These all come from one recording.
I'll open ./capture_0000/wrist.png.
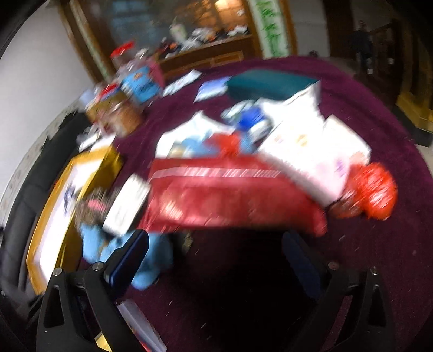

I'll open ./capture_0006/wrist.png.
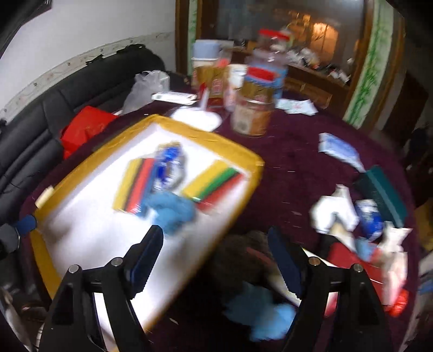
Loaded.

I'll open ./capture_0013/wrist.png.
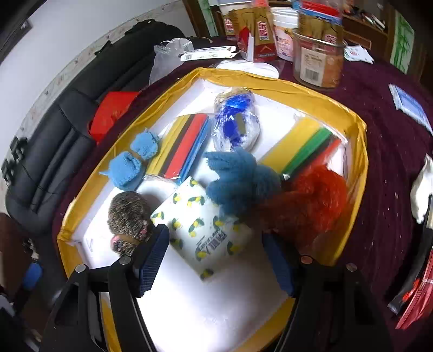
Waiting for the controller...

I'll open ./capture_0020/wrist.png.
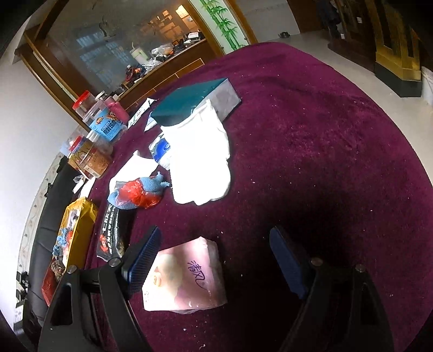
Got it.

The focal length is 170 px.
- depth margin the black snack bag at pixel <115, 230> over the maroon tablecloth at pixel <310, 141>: 0.04 m.
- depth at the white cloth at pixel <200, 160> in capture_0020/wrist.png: 0.18 m.
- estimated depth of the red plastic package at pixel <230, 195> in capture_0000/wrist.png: 0.13 m.
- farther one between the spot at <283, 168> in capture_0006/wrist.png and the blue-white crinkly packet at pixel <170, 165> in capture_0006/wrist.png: The spot at <283, 168> in capture_0006/wrist.png.
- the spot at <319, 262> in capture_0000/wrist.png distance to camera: 0.07 m.
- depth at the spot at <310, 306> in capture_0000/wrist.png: 0.09 m.
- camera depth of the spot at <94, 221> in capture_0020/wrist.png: 0.29 m.
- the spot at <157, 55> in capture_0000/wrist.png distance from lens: 0.96 m.
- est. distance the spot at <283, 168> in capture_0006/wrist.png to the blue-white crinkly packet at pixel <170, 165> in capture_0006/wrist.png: 0.19 m.
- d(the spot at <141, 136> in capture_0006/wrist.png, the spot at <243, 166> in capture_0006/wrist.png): 0.20 m.
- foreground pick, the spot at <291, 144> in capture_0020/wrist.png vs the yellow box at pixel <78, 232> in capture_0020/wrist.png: The spot at <291, 144> in capture_0020/wrist.png.
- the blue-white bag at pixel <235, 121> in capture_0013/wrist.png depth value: 0.15 m.
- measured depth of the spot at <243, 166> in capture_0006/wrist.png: 0.25 m.
